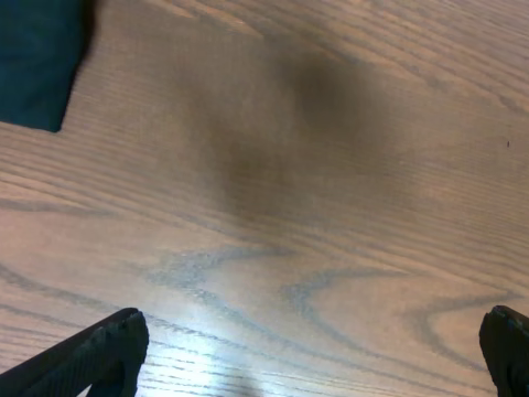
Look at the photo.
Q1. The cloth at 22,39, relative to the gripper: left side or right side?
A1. left

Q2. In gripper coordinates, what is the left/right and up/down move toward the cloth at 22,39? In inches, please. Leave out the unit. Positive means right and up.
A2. [-8.3, 2.5]

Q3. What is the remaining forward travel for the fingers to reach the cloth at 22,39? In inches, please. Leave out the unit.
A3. 8.2

